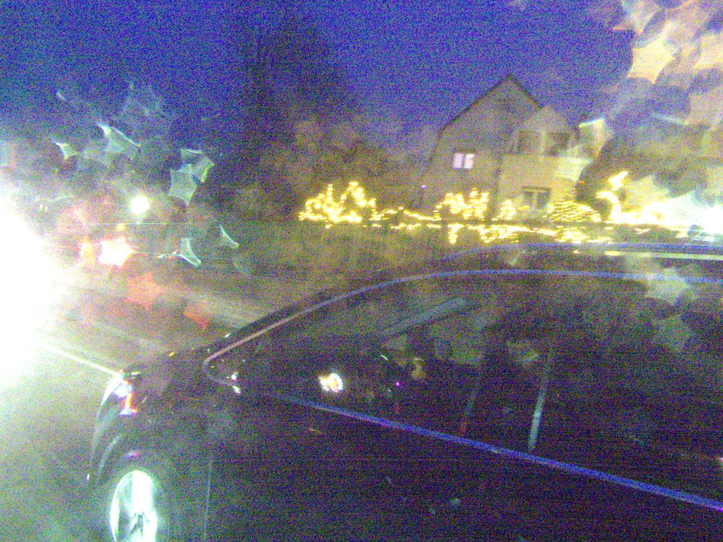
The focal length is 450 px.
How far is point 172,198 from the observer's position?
50732 mm

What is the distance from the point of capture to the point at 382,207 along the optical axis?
60.6 feet

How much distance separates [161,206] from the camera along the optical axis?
1962 inches

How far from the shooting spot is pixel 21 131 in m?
6.81

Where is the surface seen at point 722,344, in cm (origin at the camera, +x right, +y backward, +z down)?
(95, -118, 19)

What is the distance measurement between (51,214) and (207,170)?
51155 millimetres

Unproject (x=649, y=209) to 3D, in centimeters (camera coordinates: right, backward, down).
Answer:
(1127, -1772, -233)

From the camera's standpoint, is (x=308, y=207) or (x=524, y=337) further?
(x=308, y=207)

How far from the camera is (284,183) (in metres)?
31.1

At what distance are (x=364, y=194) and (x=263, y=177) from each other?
1877 cm

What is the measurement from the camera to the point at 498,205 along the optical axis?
22056mm

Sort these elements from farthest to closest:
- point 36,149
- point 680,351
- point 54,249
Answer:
point 54,249
point 36,149
point 680,351

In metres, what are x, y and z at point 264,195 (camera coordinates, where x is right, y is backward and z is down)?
(-7.61, -34.70, -5.65)

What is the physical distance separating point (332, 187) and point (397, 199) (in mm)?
2791

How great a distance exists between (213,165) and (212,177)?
1.52 metres

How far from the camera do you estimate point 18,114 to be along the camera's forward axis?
6.69 metres

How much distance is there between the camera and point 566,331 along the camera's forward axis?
1.27 meters

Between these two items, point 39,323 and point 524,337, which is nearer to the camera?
point 524,337

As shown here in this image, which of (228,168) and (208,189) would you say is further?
(208,189)

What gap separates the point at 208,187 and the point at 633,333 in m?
40.5

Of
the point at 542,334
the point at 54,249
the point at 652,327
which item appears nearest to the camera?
the point at 652,327

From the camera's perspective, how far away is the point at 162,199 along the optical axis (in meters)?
49.8

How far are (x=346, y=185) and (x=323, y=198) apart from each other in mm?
1231
